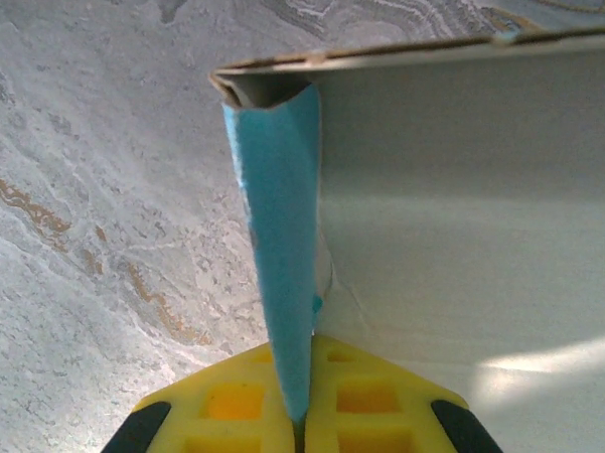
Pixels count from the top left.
| fingertips to the box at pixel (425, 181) | right: 1.2 in, up: 1.5 in, forward: 0.8 in |
